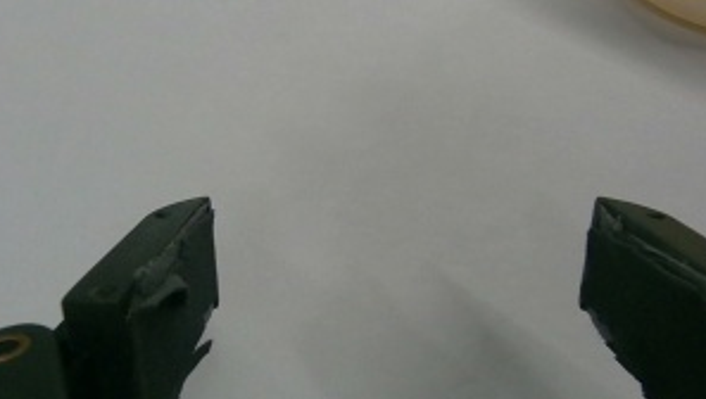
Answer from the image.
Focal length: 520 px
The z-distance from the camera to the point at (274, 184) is 150 mm.
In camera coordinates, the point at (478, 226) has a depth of 143 mm.
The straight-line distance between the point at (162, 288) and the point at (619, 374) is 108 mm.
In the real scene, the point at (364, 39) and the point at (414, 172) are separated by 57 mm, point to point.
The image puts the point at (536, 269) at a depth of 137 mm.
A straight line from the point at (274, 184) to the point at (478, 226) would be 59 mm long.
